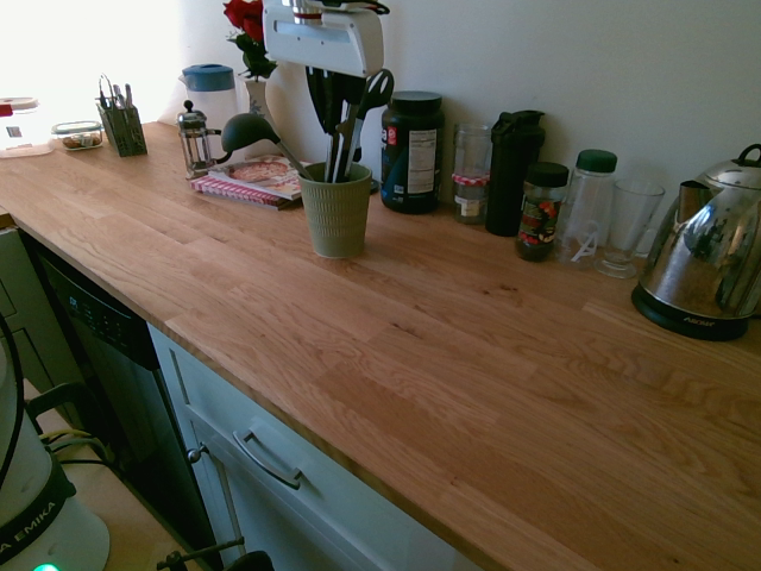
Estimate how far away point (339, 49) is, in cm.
61.4
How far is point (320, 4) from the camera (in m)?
0.575
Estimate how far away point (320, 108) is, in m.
0.705
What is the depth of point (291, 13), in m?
0.633
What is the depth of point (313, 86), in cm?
69.0
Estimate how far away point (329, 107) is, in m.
0.693
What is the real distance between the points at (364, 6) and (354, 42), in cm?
4.1
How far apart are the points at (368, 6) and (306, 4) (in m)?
0.078
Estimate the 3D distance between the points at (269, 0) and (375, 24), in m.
0.186
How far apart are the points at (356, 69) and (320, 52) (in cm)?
6.5
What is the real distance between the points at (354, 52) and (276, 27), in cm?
15.2
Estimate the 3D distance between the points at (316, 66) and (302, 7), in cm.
8.1
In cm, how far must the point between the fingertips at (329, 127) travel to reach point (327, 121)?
2.0
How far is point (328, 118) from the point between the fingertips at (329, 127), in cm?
2.6
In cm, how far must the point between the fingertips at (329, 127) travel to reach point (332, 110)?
3.5
